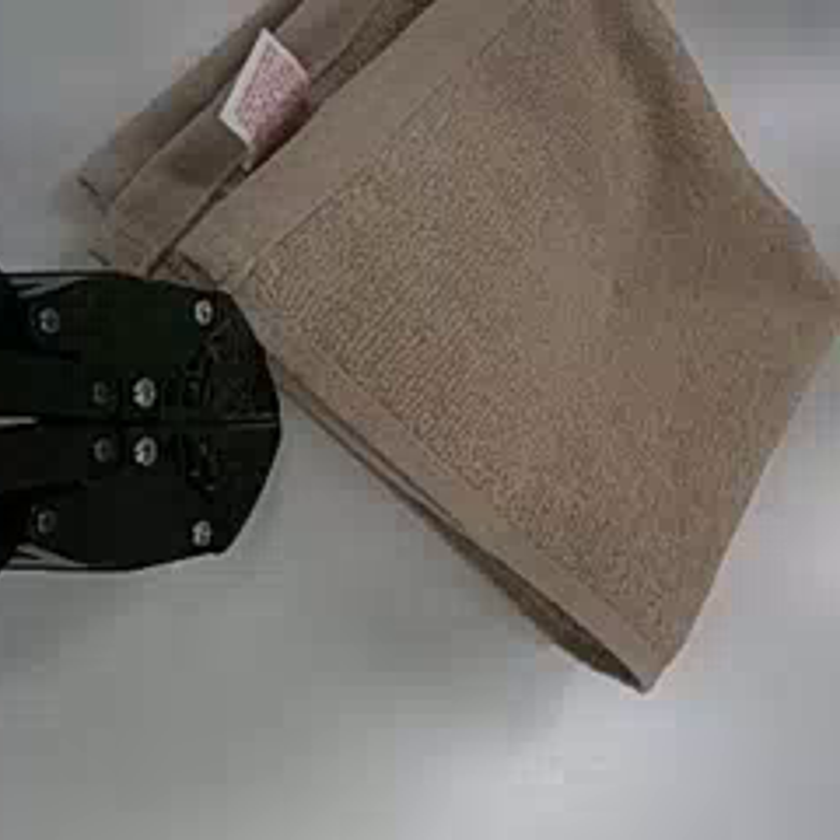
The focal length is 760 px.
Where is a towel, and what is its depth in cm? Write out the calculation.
Location: (568, 299)
Edge pixels: (319, 75), (767, 456)
Apparent size = sqrt((767 - 319)**2 + (456 - 75)**2) = 588 px
Physical size ~ 21.1 cm
Distance = focal length * physical size / apparent size = 760 * 21.1 / 588 = 27.3 cm
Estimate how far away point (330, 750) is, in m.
0.221
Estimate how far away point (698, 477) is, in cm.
28.7
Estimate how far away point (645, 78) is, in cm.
27.7
